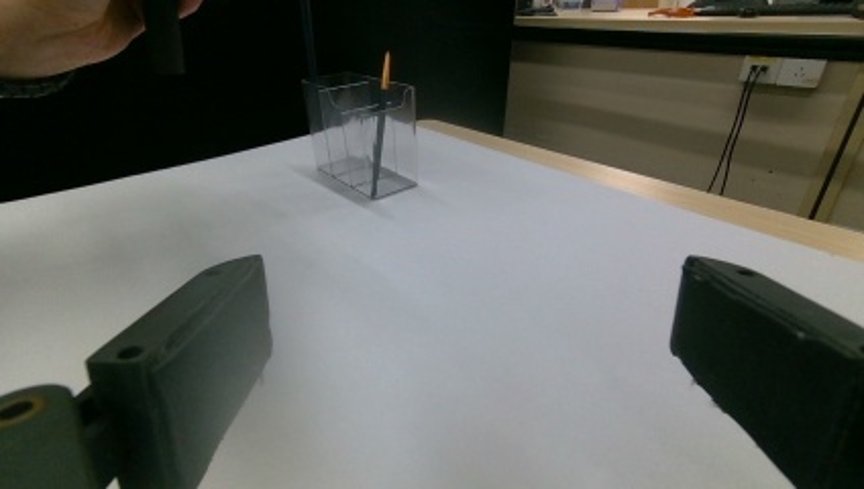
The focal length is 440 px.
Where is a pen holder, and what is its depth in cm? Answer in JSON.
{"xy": [363, 133], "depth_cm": 41.2}
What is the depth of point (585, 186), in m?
0.45
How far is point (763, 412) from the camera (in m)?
0.07
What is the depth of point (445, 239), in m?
0.37
